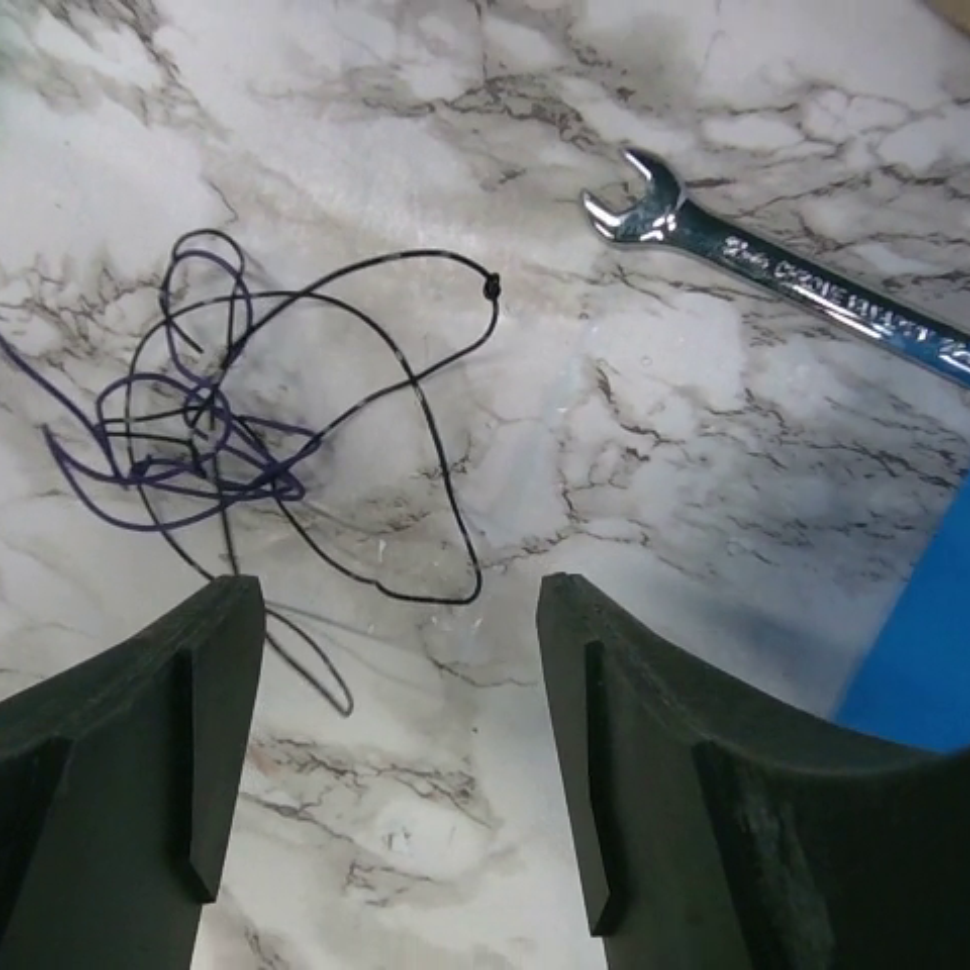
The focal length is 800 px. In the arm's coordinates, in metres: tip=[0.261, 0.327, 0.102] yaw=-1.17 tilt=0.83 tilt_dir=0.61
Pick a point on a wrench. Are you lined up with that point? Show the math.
Wrench: at (665, 221)
Spot straight below the gripper: (478, 536)
Gap right in the image ≈ 0.053 m
Gap up in the image ≈ 0.086 m
Image right, in the arm's axes = (cos(yaw), sin(yaw)) = (cos(-1.17), sin(-1.17)) = (0.390, -0.921)
Image up, in the arm's axes = (-sin(yaw), cos(yaw)) = (0.921, 0.390)
Move = gap right * image right + gap up * image up = 0.053 * (0.390, -0.921) + 0.086 * (0.921, 0.390) = (0.100, -0.015) m
New position = tip + move = (0.261, 0.327) + (0.100, -0.015) = (0.361, 0.312) m
Length of the move = sqrt(0.100^2 + (-0.015)^2) = 0.101 m
Lined up (within 0.02 m)? 0.101 >= 0.02, so no
